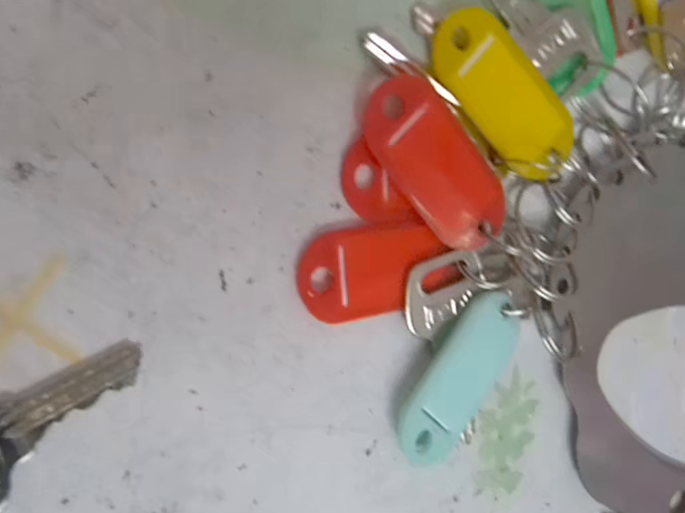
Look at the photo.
how wide the yellow tag located at column 482, row 66 is? No need to be exact. Reply in plain English.

22 millimetres, roughly.

How wide does the hand have to open to take the red tag located at column 429, row 157? No need to be exact. Reply in plain English.

My estimate is 23 millimetres.

Measure longest side of the yellow tag located at column 482, row 66. No need to be exact. Reply in plain English.

Around 50 millimetres, longest side.

